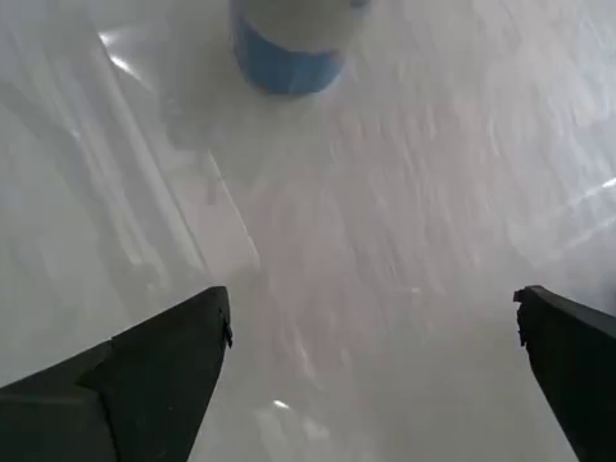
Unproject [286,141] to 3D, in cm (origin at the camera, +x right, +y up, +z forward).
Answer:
(-1.2, 5.1, 23.8)

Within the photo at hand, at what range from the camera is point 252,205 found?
0.230m

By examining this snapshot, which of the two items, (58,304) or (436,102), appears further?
(436,102)

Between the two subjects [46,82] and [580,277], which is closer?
[46,82]

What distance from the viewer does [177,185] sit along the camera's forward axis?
0.226 metres

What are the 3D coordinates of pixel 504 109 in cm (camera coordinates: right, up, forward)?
(12.8, 7.9, 26.1)

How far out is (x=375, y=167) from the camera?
24.3 centimetres

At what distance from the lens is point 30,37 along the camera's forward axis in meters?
0.226

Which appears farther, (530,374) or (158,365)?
(530,374)

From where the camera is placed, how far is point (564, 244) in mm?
255

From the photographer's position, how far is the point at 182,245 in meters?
0.223

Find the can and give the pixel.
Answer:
(289, 46)

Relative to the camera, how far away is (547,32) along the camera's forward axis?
27.4 centimetres

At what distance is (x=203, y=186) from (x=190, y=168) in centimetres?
1.2

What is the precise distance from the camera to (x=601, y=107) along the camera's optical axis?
27.2cm

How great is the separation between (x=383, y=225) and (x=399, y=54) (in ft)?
0.357

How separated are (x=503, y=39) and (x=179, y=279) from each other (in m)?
0.255

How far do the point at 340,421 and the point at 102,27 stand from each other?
249 mm
